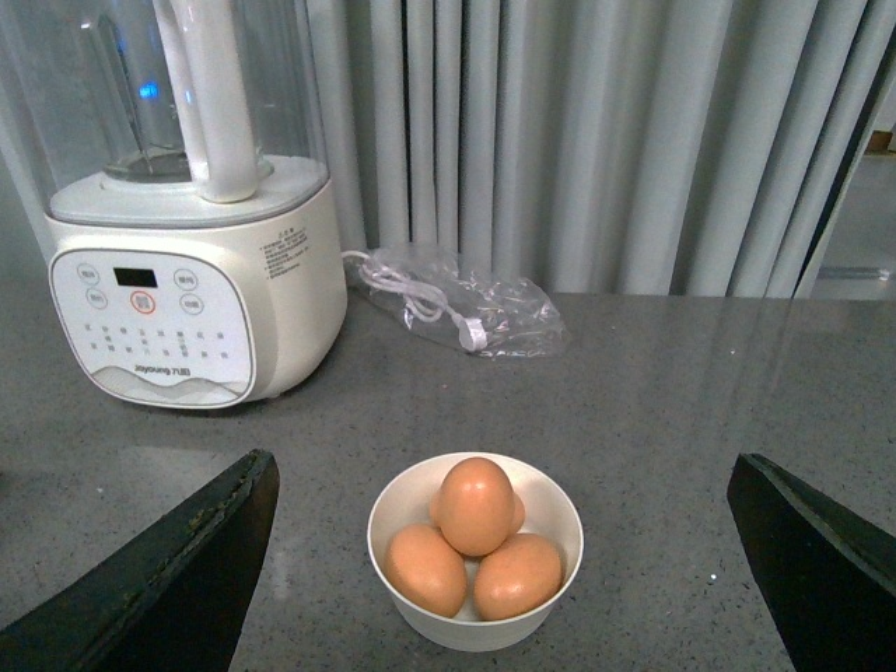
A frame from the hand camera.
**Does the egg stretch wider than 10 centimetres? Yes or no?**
no

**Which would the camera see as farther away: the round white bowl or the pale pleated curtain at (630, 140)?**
pale pleated curtain

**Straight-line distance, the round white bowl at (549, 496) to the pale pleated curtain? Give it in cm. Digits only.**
44.2

